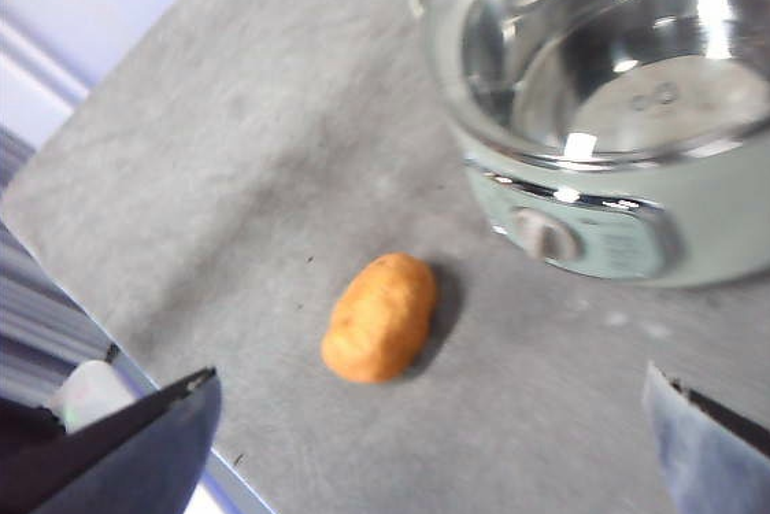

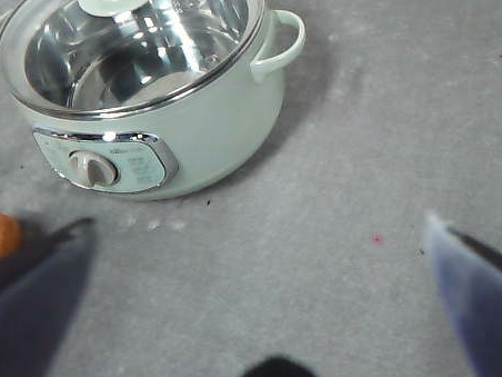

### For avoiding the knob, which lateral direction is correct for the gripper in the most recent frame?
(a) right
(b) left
a

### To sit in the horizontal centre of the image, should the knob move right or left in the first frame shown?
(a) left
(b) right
a

